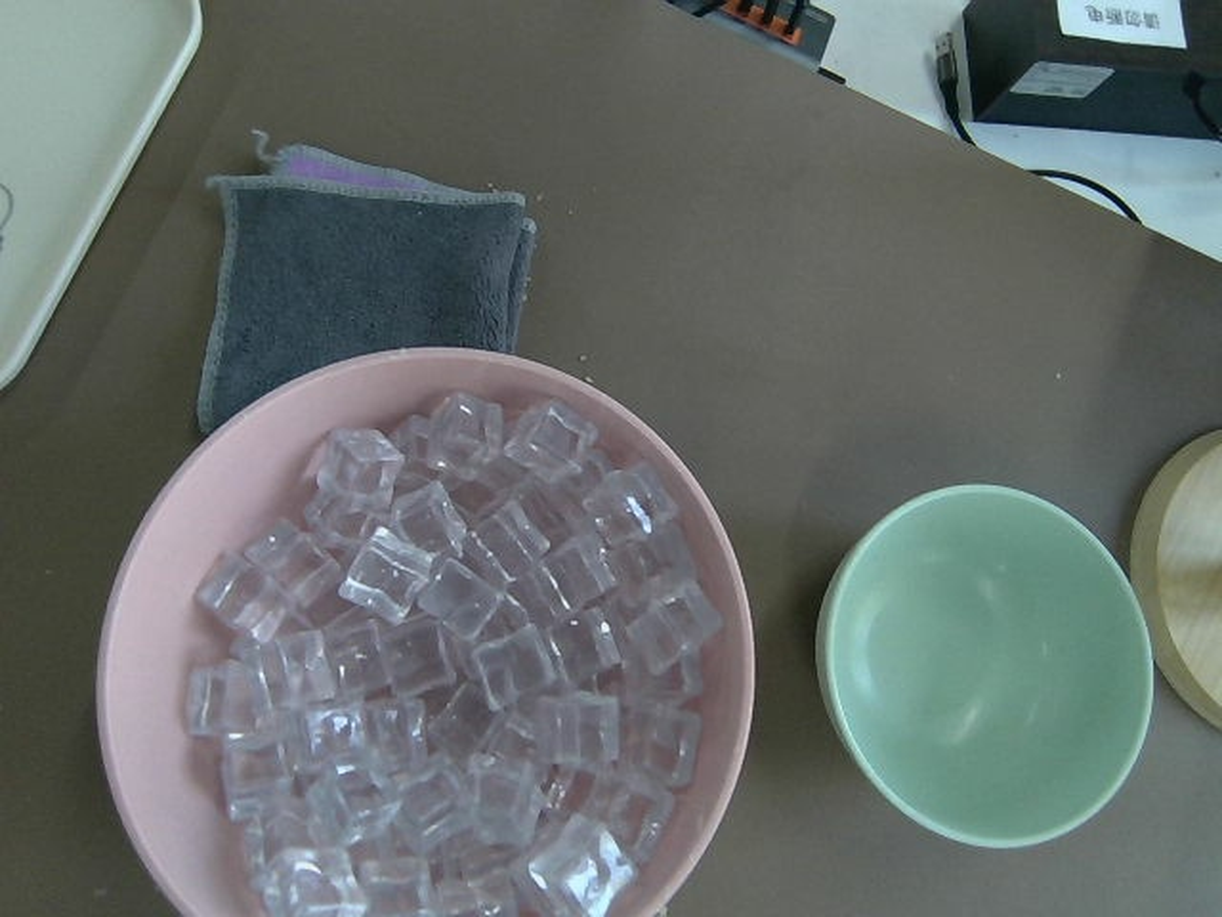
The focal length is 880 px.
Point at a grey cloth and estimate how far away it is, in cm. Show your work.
Pixel: (337, 268)
Opposite edges: (219, 302), (518, 319)
Apparent size = sqrt((518 - 219)^2 + (319 - 302)^2) = 299 px
Real size: about 12.5 cm
Depth = focal length * real size / apparent size = 880 * 12.5 / 299 = 36.8 cm
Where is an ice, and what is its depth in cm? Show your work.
Pixel: (554, 438)
Opposite edges: (518, 418), (582, 460)
Apparent size = sqrt((582 - 518)^2 + (460 - 418)^2) = 77 px
Real size: about 2.7 cm
Depth = focal length * real size / apparent size = 880 * 2.7 / 77 = 30.9 cm
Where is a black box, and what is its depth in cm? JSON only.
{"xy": [1089, 85], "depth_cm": 52.4}
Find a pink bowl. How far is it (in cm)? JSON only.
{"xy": [243, 478], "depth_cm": 29.6}
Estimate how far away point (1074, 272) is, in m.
0.438
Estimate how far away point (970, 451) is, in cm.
41.4
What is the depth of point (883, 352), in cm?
41.7
